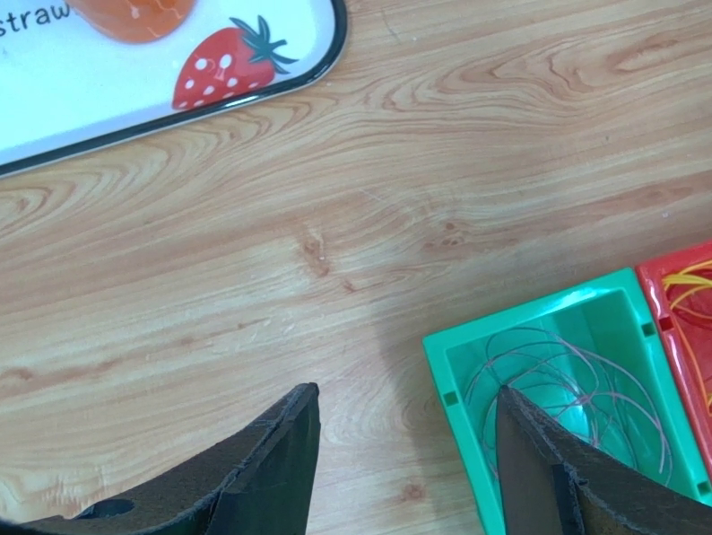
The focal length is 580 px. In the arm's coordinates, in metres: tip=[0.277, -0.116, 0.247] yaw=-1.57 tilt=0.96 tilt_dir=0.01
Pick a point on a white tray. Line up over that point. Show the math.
White tray: pixel (21, 95)
Where the gripper would land: (410, 388)
Error right in the picture: about -0.266 m
Error up in the picture: about 0.193 m
Picture right, in the arm's axes = (cos(yaw), sin(yaw)) = (cos(-1.57), sin(-1.57)) = (0.001, -1.000)
Picture up, in the arm's axes = (-sin(yaw), cos(yaw)) = (1.000, 0.001)
Move = error right * picture right + error up * picture up = -0.266 * (0.001, -1.000) + 0.193 * (1.000, 0.001) = (0.193, 0.266) m
New position = tip + move = (0.277, -0.116) + (0.193, 0.266) = (0.470, 0.150) m
Length of the move = sqrt(0.193^2 + 0.266^2) = 0.329 m
Lined up before moving (within 0.02 m)? 0.329 >= 0.02, so no
